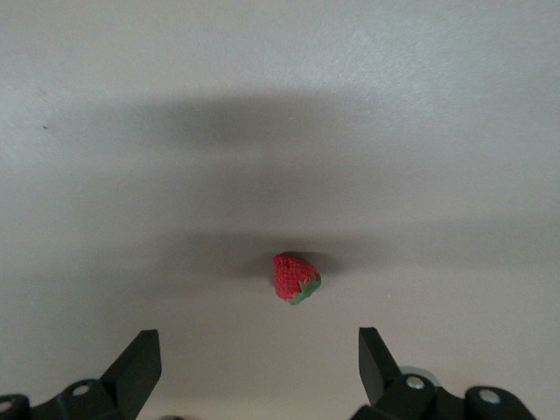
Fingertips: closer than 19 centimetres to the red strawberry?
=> yes
